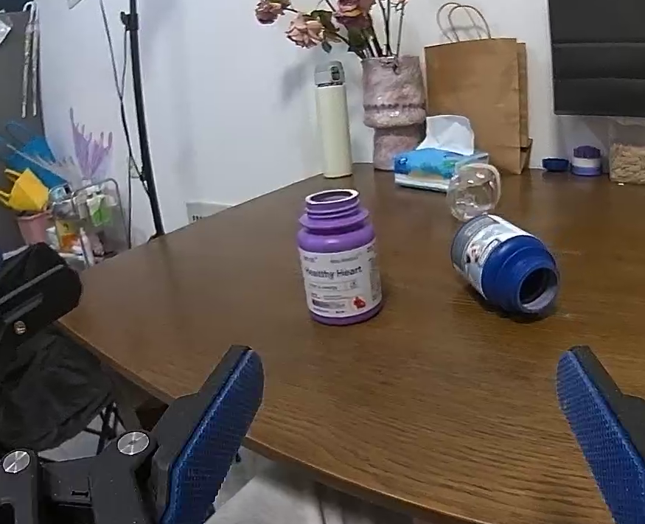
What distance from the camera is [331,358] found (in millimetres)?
325

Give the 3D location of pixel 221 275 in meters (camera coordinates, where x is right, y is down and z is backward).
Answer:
(-0.114, 0.016, -0.501)

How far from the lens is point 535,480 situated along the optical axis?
0.187 metres

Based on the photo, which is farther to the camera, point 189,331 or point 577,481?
point 189,331

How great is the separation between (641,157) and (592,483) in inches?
26.34

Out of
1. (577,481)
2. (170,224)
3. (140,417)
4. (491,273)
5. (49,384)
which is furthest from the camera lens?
(170,224)

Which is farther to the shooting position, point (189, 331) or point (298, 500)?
point (189, 331)

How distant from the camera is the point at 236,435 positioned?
10.1cm

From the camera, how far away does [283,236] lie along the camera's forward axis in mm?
602

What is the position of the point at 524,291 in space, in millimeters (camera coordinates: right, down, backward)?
(155, 25, -327)

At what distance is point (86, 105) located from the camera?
1.888 metres

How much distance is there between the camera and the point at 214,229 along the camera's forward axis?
0.669 metres

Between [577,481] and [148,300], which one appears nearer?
[577,481]

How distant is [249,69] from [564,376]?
1273mm

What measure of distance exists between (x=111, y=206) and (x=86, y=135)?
0.471m

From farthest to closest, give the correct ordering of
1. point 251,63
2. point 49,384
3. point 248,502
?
point 251,63, point 49,384, point 248,502

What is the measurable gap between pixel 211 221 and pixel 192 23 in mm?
929

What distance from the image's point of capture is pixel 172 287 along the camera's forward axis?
487mm

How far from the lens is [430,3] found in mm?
832

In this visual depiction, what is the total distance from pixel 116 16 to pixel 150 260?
59.55 inches

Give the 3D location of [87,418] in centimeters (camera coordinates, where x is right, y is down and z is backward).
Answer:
(-54.7, 35.7, -89.0)

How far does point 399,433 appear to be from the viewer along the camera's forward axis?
241 mm

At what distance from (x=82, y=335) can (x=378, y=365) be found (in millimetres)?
291
